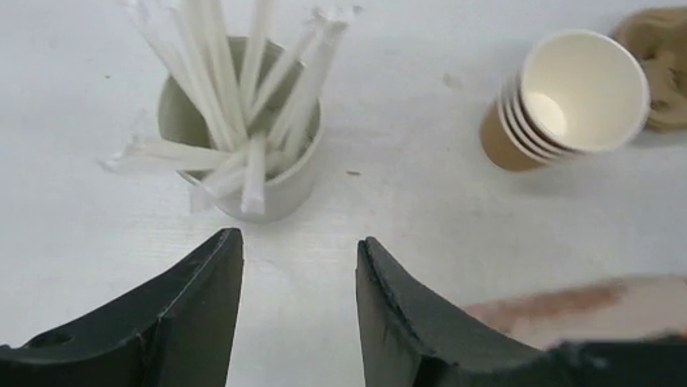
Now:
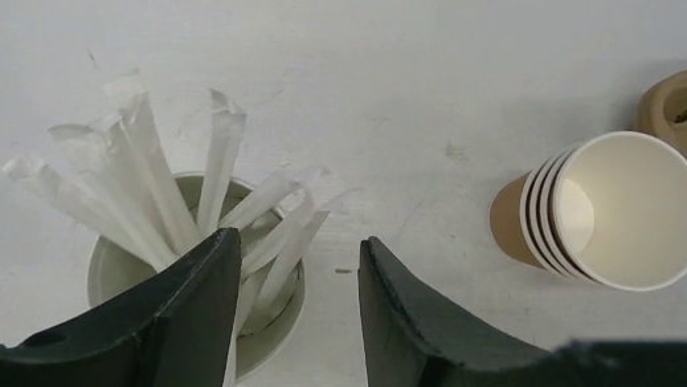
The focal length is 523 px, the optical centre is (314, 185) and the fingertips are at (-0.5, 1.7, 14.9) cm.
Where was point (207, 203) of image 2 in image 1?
[248, 64]
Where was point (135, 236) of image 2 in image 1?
[194, 78]
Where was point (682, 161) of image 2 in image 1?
[627, 54]
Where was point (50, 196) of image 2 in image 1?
[141, 26]
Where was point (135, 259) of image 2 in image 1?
[191, 105]
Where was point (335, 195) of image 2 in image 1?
[348, 110]
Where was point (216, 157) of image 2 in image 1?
[259, 11]
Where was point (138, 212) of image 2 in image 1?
[198, 57]
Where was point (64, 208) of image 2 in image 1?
[148, 39]
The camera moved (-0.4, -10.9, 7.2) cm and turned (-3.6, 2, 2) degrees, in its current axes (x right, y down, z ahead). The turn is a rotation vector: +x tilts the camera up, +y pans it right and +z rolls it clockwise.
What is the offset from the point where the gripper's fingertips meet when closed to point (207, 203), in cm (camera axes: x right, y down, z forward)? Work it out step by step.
Same point in image 1: (248, 64)
Lens distortion: small
With the camera's turn undone = (248, 64) rotated by (3.6, -2, -2) degrees = (223, 31)
Parallax in y = 31 - 203 = -172 px
Pixels from centre = 31 - 185 = -154 px
Depth = (focal length * move down - pixels from centre * move ahead) / parallax = (523 * (-10.9) - (-154) * 7.2) / (-172) = (-5700.7 - (-1108.8)) / (-172) = -4591.9 / (-172) = 26.7 cm
Right of the camera = (x - centre x) * depth / focal length = (207 - 314) * 26.7 / 523 = -5.5 cm
Down from the camera = (y - centre y) * depth / focal length = (203 - 185) * 26.7 / 523 = 0.9 cm
Offset = (right, down, depth) - fingertips = (-5.5, 0.9, 26.7) - (-0.5, 1.7, 14.9) = (-5.0, -0.8, 11.8) cm
Would the fingertips close on that exact spot? no
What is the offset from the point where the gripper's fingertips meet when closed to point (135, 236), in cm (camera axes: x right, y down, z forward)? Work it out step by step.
Same point in image 1: (194, 78)
Lens distortion: small
With the camera's turn undone = (194, 78) rotated by (3.6, -2, -2) degrees = (168, 47)
Parallax in y = 47 - 236 = -189 px
Pixels from centre = 47 - 185 = -138 px
Depth = (focal length * move down - pixels from centre * move ahead) / parallax = (523 * (-10.9) - (-138) * 7.2) / (-189) = (-5700.7 - (-993.6)) / (-189) = -4707.1 / (-189) = 24.9 cm
Right of the camera = (x - centre x) * depth / focal length = (135 - 314) * 24.9 / 523 = -8.5 cm
Down from the camera = (y - centre y) * depth / focal length = (236 - 185) * 24.9 / 523 = 2.4 cm
Offset = (right, down, depth) - fingertips = (-8.5, 2.4, 24.9) - (-0.5, 1.7, 14.9) = (-8.0, 0.7, 10.0) cm
Would the fingertips close on that exact spot? no
